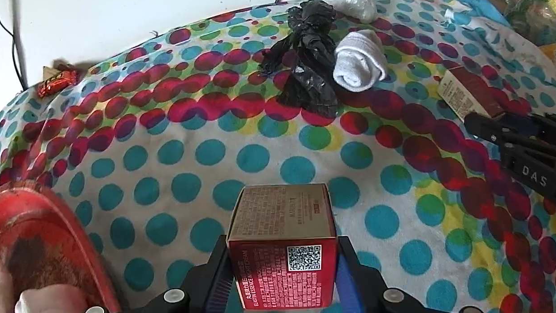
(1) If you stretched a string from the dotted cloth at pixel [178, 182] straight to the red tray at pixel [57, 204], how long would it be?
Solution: ~0.099 meters
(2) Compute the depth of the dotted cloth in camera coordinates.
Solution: Around 0.198 meters.
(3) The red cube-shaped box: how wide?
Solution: 0.041 meters wide.
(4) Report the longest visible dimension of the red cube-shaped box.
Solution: It measures roughly 0.057 meters.
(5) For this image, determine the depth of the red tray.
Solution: Depth: 0.150 meters.
